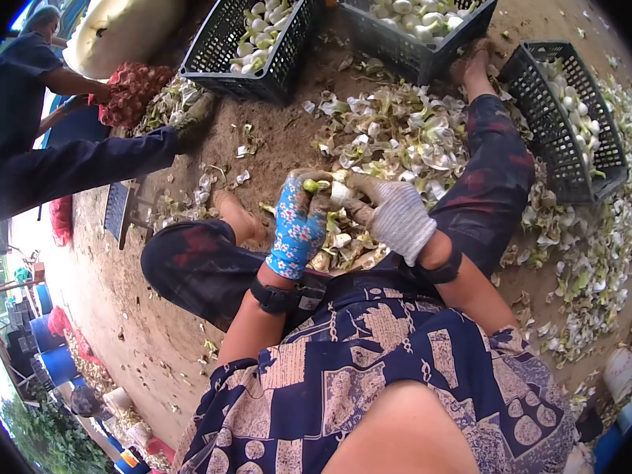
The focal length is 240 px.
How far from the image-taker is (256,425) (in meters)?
0.162

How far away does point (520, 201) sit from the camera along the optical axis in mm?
311

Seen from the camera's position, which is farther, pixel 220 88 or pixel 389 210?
pixel 220 88

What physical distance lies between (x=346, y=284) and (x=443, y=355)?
0.585 ft

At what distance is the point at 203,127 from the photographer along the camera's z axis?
73.6 centimetres

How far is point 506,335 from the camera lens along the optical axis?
0.225 meters

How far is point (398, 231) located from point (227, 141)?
69.6 cm

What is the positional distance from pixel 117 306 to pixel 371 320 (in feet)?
5.284

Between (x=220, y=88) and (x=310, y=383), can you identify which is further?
(x=220, y=88)

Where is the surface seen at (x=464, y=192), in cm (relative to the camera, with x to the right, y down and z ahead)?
(27.5, -8.3, 38.4)

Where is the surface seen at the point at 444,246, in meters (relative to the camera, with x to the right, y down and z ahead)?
(0.156, 0.012, 0.266)

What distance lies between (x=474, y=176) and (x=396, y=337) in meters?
0.328

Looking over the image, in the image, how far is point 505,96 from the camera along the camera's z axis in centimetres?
43.1

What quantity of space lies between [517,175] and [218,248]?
529 millimetres

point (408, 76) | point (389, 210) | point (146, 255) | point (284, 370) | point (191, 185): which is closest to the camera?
point (284, 370)

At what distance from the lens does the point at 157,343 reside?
1.017 m

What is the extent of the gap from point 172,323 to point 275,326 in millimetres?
923

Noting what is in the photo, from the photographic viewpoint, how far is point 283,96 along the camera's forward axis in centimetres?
62.4

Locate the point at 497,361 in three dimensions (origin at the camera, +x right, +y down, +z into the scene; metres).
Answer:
(0.192, 0.130, 0.176)

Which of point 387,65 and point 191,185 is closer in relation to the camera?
point 387,65

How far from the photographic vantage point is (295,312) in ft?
1.099

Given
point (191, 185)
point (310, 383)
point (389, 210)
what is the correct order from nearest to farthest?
point (310, 383) → point (389, 210) → point (191, 185)

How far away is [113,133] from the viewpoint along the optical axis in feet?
3.069
